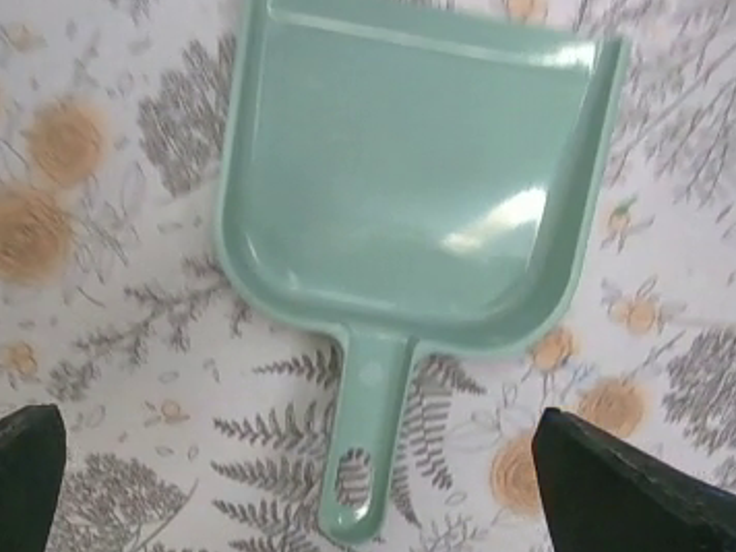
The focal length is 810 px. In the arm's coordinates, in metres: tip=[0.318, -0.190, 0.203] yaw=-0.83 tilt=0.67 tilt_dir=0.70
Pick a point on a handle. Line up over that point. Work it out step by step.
Handle: at (379, 358)
Going straight down, the gripper lands at: (290, 280)
Gap right in the image ≈ 0.035 m
Gap up in the image ≈ -0.029 m
Image right, in the arm's axes = (cos(yaw), sin(yaw)) = (cos(-0.83), sin(-0.83)) = (0.675, -0.738)
Image up, in the arm's axes = (-sin(yaw), cos(yaw)) = (0.738, 0.675)
Move = gap right × image right + gap up × image up = 0.035 × (0.675, -0.738) + (-0.029) × (0.738, 0.675) = (0.002, -0.045) m
New position = tip + move = (0.318, -0.190) + (0.002, -0.045) = (0.320, -0.235) m
Distance to move = √(0.002² + (-0.045)²) = 0.045 m
Lined up before the move (within 0.02 m)? 0.045 ≥ 0.02, so no
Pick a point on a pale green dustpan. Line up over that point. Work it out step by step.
Pale green dustpan: at (412, 158)
Going straight down, the gripper lands at: (290, 280)
Gap right in the image ≈ 0.047 m
Gap up in the image ≈ 0.049 m
Image right, in the arm's axes = (cos(yaw), sin(yaw)) = (cos(-0.83), sin(-0.83)) = (0.675, -0.738)
Image up, in the arm's axes = (-sin(yaw), cos(yaw)) = (0.738, 0.675)
Move = gap right × image right + gap up × image up = 0.047 × (0.675, -0.738) + 0.049 × (0.738, 0.675) = (0.068, -0.002) m
New position = tip + move = (0.318, -0.190) + (0.068, -0.002) = (0.386, -0.192) m
Distance to move = √(0.068² + (-0.002)²) = 0.068 m
Lined up before the move (within 0.02 m)? 0.068 ≥ 0.02, so no
